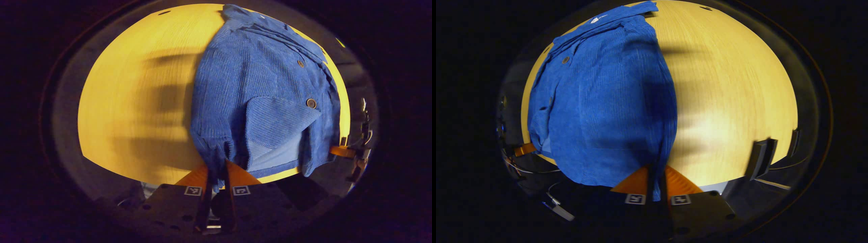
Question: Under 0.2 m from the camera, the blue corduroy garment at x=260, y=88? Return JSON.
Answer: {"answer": true}

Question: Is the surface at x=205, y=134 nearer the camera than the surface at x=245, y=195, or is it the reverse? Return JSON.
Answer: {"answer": "surface at x=245, y=195"}

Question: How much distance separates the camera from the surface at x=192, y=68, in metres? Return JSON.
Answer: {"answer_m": 0.15}

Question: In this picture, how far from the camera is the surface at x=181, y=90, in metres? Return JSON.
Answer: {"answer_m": 0.15}

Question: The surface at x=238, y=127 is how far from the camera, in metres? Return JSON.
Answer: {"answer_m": 0.15}

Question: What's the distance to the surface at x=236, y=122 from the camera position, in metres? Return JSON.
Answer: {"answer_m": 0.15}

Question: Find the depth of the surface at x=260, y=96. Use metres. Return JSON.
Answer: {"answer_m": 0.15}

